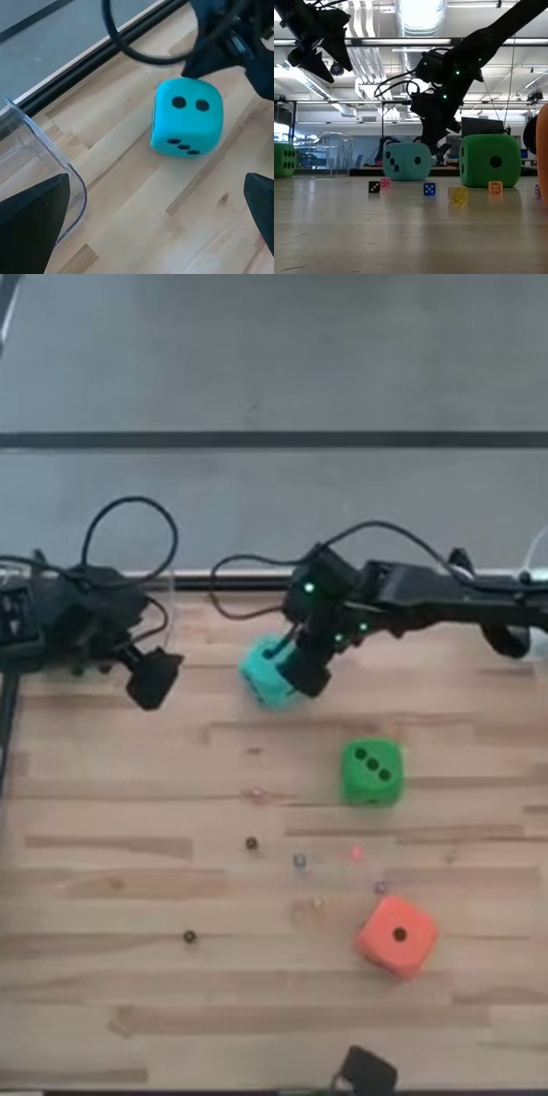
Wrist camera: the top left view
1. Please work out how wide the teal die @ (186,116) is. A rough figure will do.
The teal die @ (186,116) has a width of 82 millimeters.
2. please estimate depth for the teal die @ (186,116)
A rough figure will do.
From the viewpoint of this photo, the teal die @ (186,116) is 285 millimeters away.
